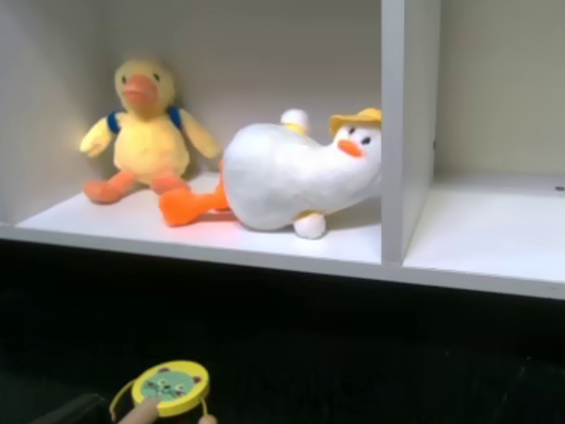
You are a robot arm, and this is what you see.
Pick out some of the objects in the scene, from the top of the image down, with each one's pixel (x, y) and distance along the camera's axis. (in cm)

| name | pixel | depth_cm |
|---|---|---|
| yellow duck plush toy | [150, 149] | 44.1 |
| white duck plush toy | [274, 176] | 34.1 |
| white shelf | [354, 233] | 36.2 |

